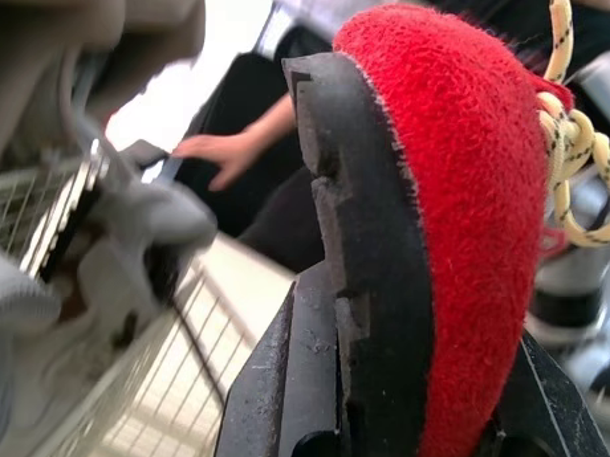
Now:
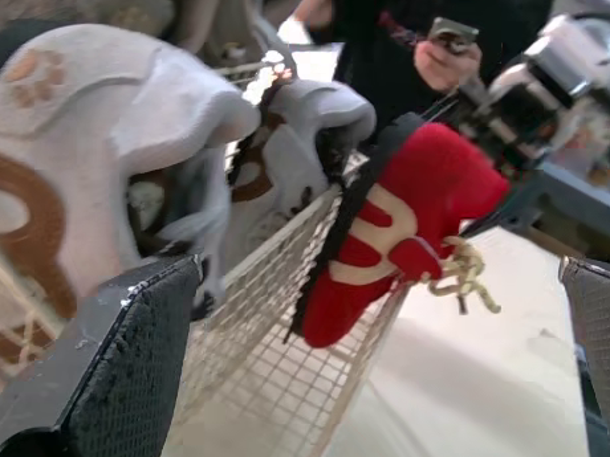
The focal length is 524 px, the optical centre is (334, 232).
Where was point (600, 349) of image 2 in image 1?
on the gripper
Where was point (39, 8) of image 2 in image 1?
out of view
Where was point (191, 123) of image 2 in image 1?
out of view
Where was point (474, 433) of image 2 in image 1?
out of view
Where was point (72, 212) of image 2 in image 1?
out of view
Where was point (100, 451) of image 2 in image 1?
on the gripper
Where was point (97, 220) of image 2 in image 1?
out of view
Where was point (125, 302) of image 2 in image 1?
on the gripper
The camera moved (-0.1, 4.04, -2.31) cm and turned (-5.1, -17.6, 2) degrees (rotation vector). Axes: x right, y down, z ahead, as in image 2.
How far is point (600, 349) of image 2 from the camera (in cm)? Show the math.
Match in image 1: it moves with the camera, so can't triangulate
Depth by eye: about 8.9 cm
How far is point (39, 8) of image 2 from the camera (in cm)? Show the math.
Match in image 1: out of view, so can't triangulate
Depth by eye: about 15.9 cm
